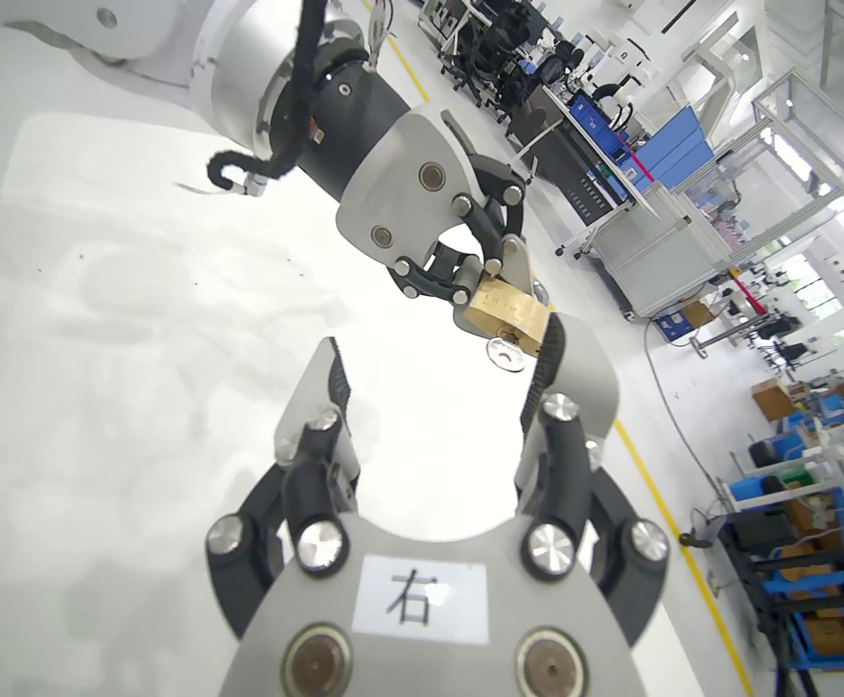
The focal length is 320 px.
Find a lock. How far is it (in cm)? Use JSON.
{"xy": [507, 311], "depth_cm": 16.3}
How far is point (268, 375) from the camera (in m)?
0.284
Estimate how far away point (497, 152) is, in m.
3.350
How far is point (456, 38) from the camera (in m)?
3.820
